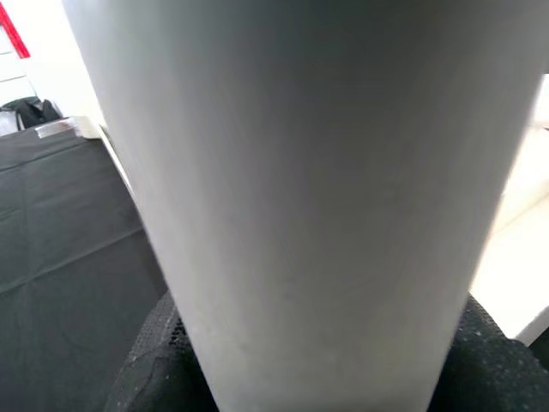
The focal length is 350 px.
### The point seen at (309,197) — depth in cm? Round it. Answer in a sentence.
That's 4 cm.

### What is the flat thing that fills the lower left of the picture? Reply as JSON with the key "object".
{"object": "dark surface with creases, like a cloth covering"}

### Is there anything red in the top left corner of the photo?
Yes, a red strip.

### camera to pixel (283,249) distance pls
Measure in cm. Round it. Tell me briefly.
About 5 cm.

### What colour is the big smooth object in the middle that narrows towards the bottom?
Grey

